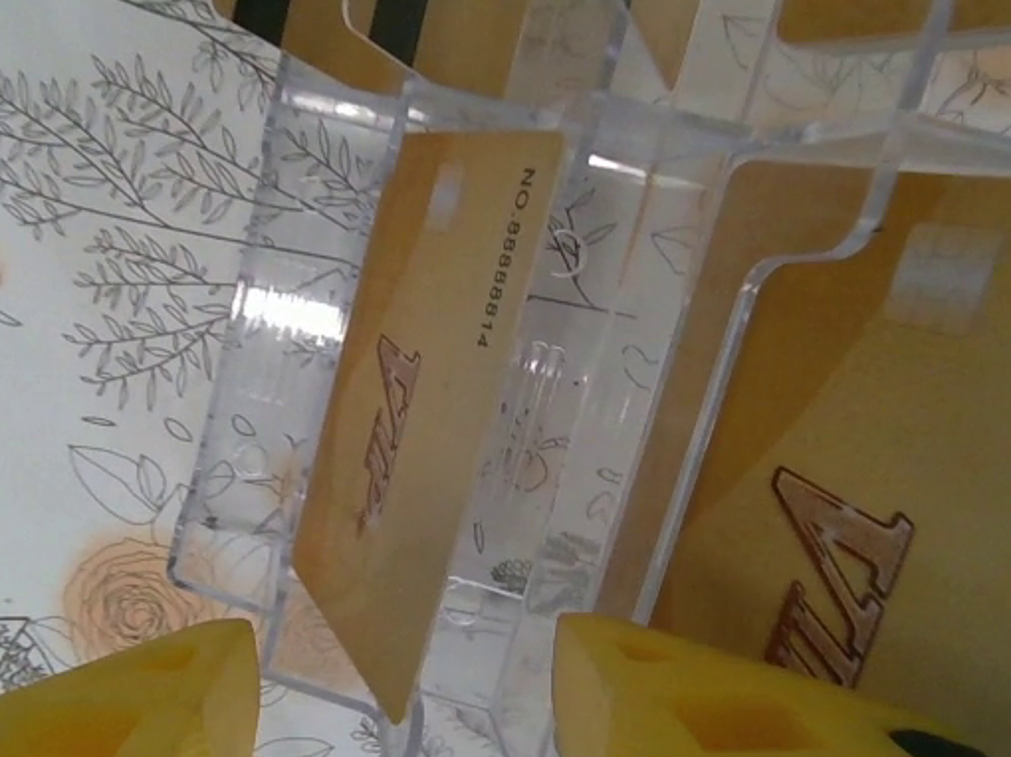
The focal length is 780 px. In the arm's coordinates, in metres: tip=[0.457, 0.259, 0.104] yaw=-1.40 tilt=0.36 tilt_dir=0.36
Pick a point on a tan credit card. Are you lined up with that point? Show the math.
Tan credit card: pixel (466, 199)
Spot straight below the gripper: (412, 601)
Error right in the image ≈ 0.008 m
Error up in the image ≈ 0.057 m
Image right, in the arm's axes = (cos(yaw), sin(yaw)) = (cos(-1.40), sin(-1.40)) = (0.170, -0.985)
Image up, in the arm's axes = (-sin(yaw), cos(yaw)) = (0.985, 0.170)
Move = error right × image right + error up × image up = 0.008 × (0.170, -0.985) + 0.057 × (0.985, 0.170) = (0.058, 0.002) m
New position = tip + move = (0.457, 0.259) + (0.058, 0.002) = (0.515, 0.261) m
Length of the move = √(0.058² + 0.002²) = 0.058 m
Lined up (within 0.02 m)? 0.058 ≥ 0.02, so no
